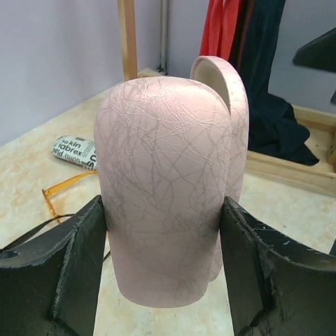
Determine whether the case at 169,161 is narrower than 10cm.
Yep
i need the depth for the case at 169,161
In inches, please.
Approximately 4.3in
